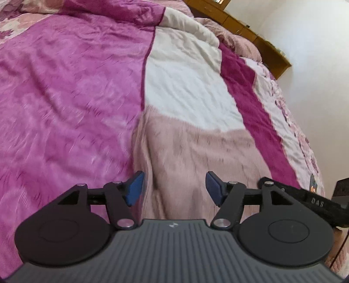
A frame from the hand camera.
Query: Check if the bed cover at (65, 98) is closer to camera than the wooden headboard at (251, 33).
1) Yes
2) No
Result: 1
Query: Distance of the spot at (56, 191) from the lens?
1) 0.137 metres
2) 0.286 metres
3) 0.066 metres
Result: 1
Query: Let me know the depth of the spot at (133, 118).
1) 0.257 metres
2) 0.409 metres
Result: 1
Query: Quick check: how far is the bed cover at (65, 98) from the wooden headboard at (251, 33)?
1) 2.485 metres
2) 1.464 metres
3) 0.863 metres
Result: 1
Query: Find the distance between the spot at (56, 191) and the spot at (238, 113).
1) 2.144 metres
2) 0.456 metres
3) 0.989 metres
Result: 2
Query: State how much farther from the camera the spot at (104, 28) is than the spot at (116, 82).
1) 0.108 metres
2) 0.202 metres
Result: 1
